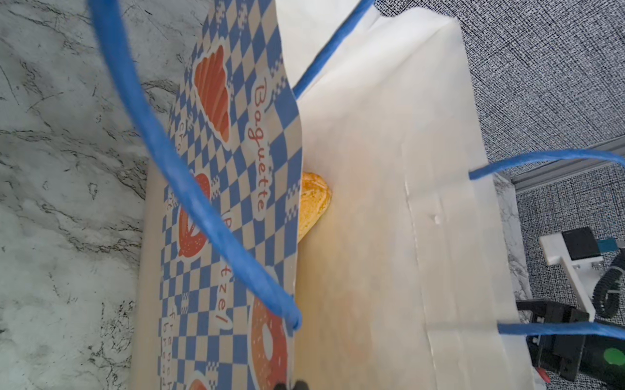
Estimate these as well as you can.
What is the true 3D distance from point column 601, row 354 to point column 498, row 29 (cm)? A straight line from point column 601, row 354 to point column 498, row 29 would be 45.0cm long.
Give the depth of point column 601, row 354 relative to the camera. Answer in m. Point column 601, row 354 appears at a camera distance of 0.336m.
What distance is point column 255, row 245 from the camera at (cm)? In this image, the depth of point column 255, row 245 is roughly 10.4cm.
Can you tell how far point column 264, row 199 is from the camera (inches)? Point column 264, row 199 lies at roughly 4.1in from the camera.
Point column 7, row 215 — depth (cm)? The range from the camera to point column 7, row 215 is 24.8cm.
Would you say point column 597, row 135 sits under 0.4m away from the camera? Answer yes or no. no
